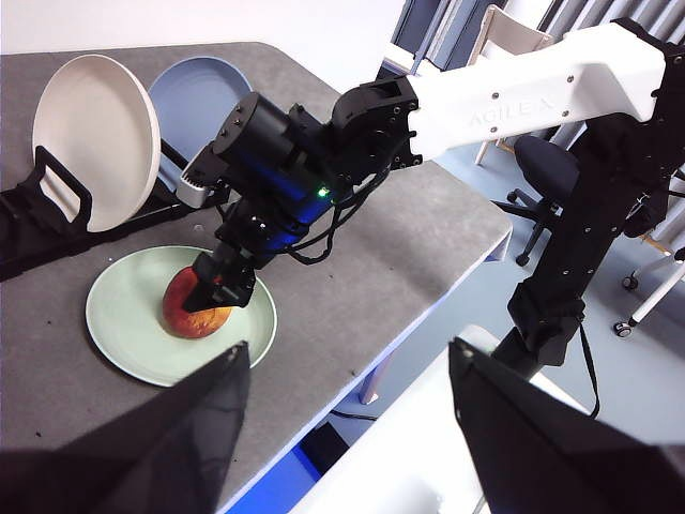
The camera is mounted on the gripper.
**Is the camera closer to the grey table at (428, 229) than to the pale blue-grey floor at (653, 387)?**
yes

**Range to the black mount at (578, 258)?**
around 21.5 inches

**How far is pixel (426, 212) from me, looking through this camera?**
around 37.0 inches

